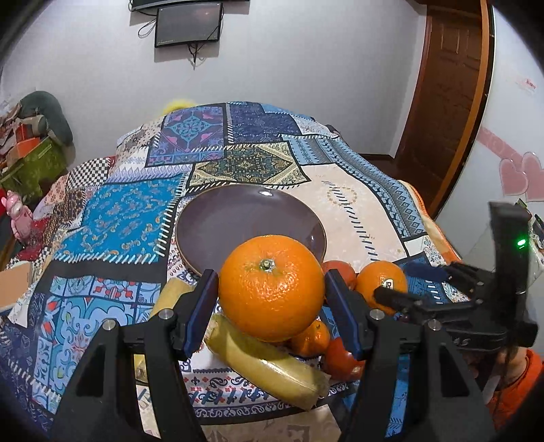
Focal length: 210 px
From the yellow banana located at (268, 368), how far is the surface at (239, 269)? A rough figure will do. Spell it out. Nine centimetres.
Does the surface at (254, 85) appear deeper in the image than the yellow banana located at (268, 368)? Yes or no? Yes.
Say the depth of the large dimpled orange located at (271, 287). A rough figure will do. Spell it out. Ten centimetres.
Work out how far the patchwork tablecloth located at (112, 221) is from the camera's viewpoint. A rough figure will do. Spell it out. Twenty-six centimetres.
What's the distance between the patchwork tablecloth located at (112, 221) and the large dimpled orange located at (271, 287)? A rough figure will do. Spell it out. Thirty-one centimetres.
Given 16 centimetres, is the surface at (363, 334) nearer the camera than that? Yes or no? Yes.
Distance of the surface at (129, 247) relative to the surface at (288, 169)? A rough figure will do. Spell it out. Thirty-six centimetres.
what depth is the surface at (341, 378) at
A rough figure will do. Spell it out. Thirteen centimetres.
